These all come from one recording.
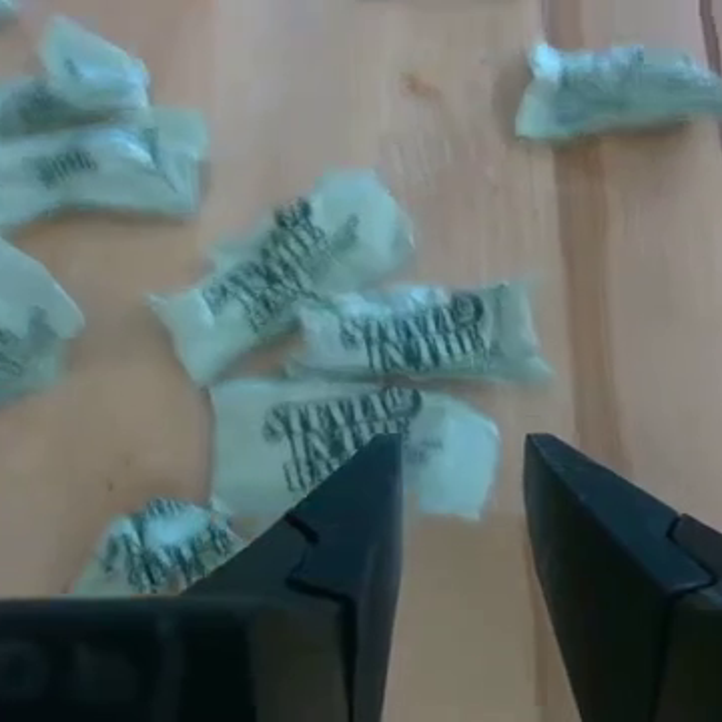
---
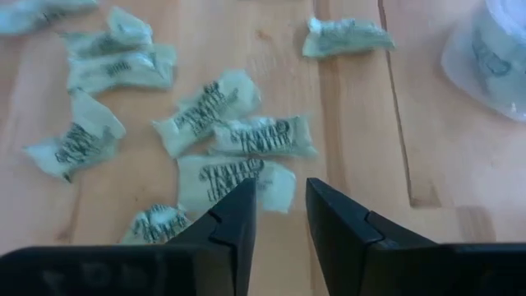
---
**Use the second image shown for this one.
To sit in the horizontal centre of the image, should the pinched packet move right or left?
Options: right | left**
left

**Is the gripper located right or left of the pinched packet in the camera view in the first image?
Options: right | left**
left

